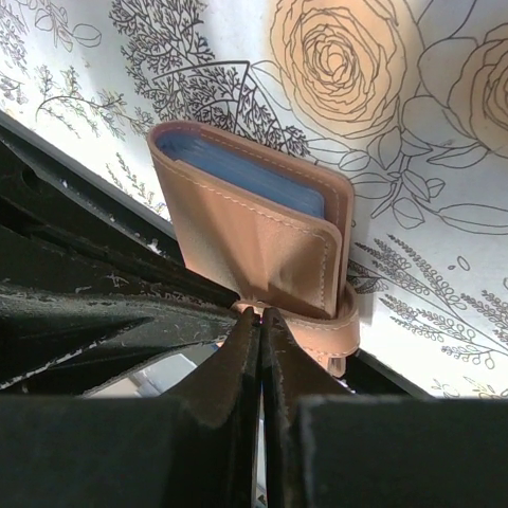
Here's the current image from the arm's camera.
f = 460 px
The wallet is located 3.9 cm from the end effector's fingertips.
